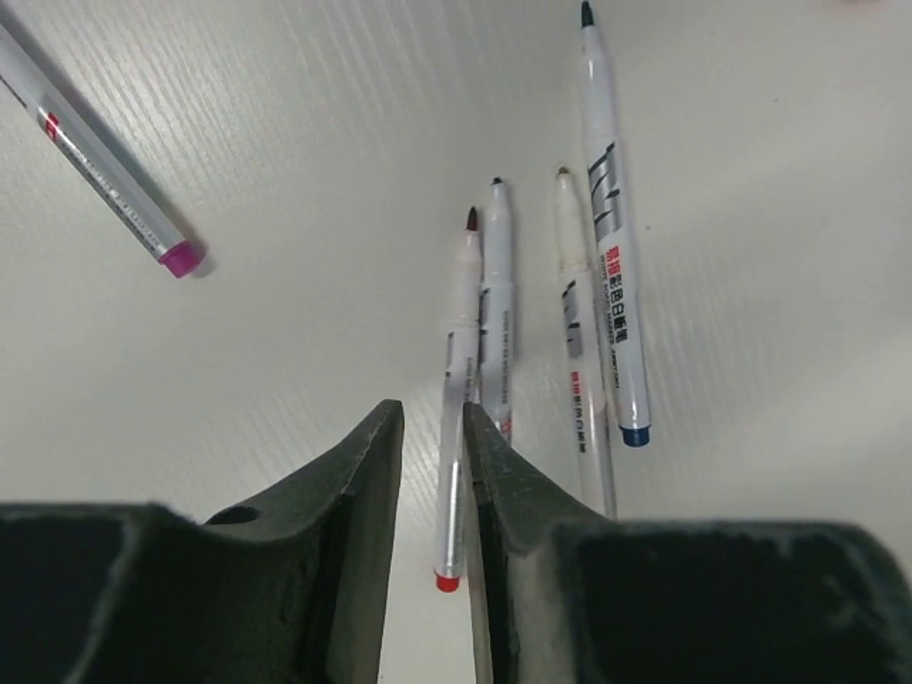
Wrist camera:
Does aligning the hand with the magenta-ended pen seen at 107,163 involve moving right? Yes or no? no
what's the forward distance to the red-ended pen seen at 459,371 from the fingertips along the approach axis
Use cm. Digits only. 3.0
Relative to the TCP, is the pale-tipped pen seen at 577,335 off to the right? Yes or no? yes
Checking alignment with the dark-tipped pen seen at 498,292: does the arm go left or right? right
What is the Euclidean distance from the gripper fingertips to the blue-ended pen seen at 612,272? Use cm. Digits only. 6.8
